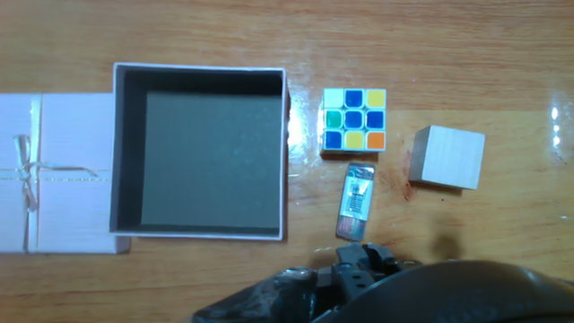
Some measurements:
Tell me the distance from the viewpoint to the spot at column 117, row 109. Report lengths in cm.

35.5 cm or so.

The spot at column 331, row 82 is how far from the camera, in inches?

The spot at column 331, row 82 sits about 16.4 in away.

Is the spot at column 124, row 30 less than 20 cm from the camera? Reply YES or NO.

NO

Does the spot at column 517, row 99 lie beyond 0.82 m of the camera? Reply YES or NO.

NO

